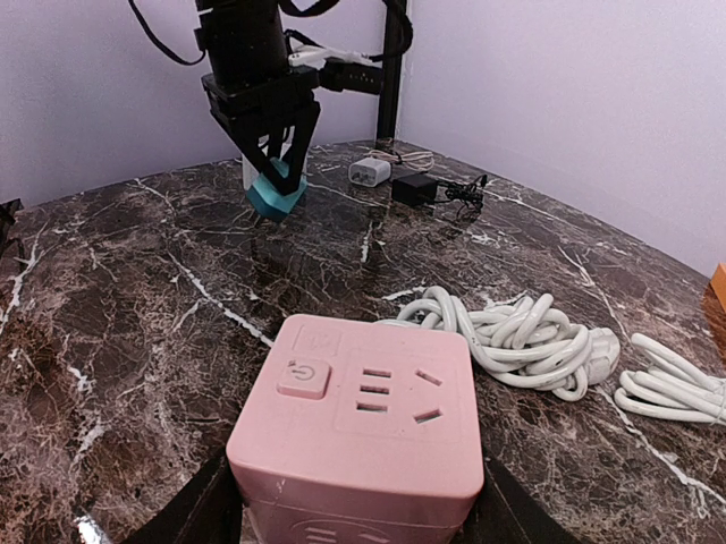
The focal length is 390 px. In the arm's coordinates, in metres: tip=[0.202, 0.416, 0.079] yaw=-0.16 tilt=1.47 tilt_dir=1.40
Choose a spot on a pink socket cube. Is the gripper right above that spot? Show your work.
Pink socket cube: pixel (363, 425)
Spot straight below the gripper: (353, 470)
Offset right in the picture ≈ 0.001 m
Offset up in the picture ≈ 0.003 m
Picture right, in the arm's axes = (cos(yaw), sin(yaw)) = (cos(-0.16), sin(-0.16)) = (0.987, -0.159)
Picture up, in the arm's axes = (-sin(yaw), cos(yaw)) = (0.159, 0.987)
Move = offset right × picture right + offset up × picture up = 0.001 × (0.987, -0.159) + 0.003 × (0.159, 0.987) = (0.001, 0.003) m
New position = tip + move = (0.202, 0.416) + (0.001, 0.003) = (0.203, 0.419) m
Length of the move = √(0.001² + 0.003²) = 0.003 m
Lined up (within 0.02 m)? 0.003 < 0.02, so yes
